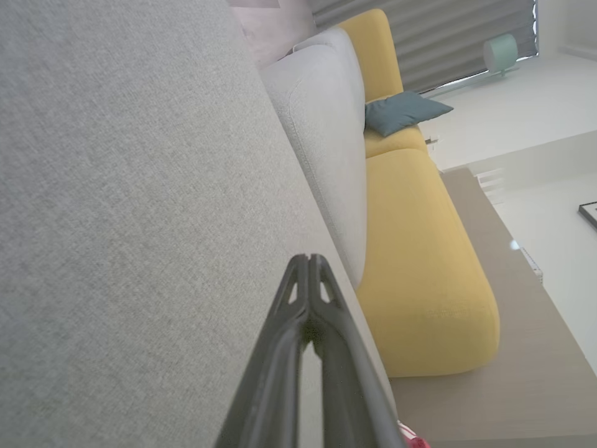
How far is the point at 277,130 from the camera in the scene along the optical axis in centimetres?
39.5

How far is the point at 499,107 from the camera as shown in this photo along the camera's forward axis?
2348 millimetres

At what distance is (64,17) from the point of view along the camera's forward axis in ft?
0.503

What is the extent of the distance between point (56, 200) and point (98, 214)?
18mm

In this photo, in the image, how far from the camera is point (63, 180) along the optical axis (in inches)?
5.29

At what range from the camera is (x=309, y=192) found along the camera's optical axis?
1.501 feet

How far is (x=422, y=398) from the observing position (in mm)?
867

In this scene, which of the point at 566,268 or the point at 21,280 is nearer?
the point at 21,280

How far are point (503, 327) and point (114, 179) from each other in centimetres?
116.0

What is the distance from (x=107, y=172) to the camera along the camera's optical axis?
15.4 cm

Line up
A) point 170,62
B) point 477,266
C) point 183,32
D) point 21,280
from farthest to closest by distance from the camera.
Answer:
point 477,266 > point 183,32 > point 170,62 > point 21,280

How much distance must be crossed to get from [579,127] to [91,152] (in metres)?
2.393

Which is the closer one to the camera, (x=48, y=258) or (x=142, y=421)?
(x=48, y=258)

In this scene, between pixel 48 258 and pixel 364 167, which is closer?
pixel 48 258

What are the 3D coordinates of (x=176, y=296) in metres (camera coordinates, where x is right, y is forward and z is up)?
(-0.070, 0.174, -0.042)

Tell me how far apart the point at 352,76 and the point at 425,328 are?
140.3 cm

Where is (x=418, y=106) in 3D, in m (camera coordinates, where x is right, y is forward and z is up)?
(0.725, 1.842, 0.710)

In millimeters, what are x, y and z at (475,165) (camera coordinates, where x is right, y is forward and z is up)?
(1087, 1841, 362)

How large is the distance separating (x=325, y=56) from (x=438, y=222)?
72.5cm

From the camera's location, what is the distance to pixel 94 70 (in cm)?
16.1

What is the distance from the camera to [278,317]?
0.076 metres

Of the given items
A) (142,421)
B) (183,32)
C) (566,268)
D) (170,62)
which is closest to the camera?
(142,421)

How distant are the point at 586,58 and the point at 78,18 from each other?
149.73 inches
